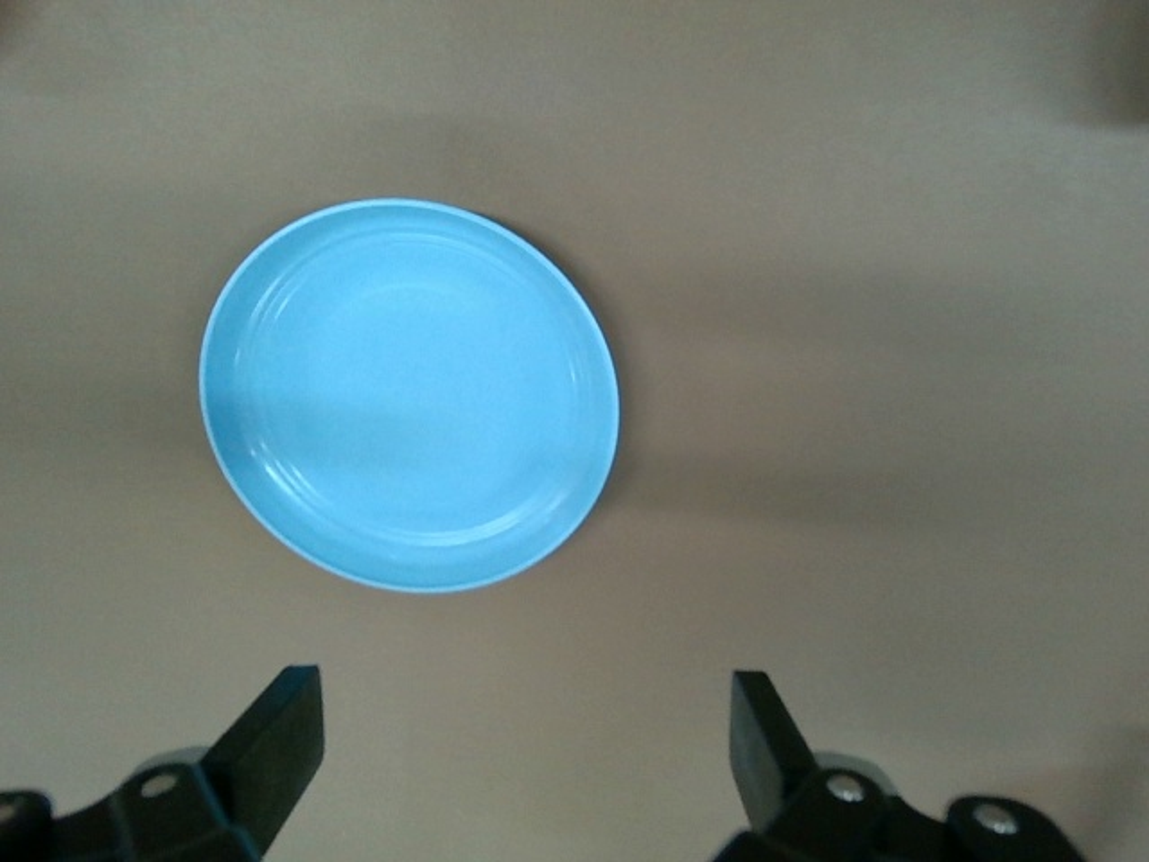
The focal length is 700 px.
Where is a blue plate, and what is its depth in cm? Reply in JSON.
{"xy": [408, 390], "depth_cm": 34.6}
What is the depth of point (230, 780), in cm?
11.3
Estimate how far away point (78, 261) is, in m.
0.327
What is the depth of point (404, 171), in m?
0.311
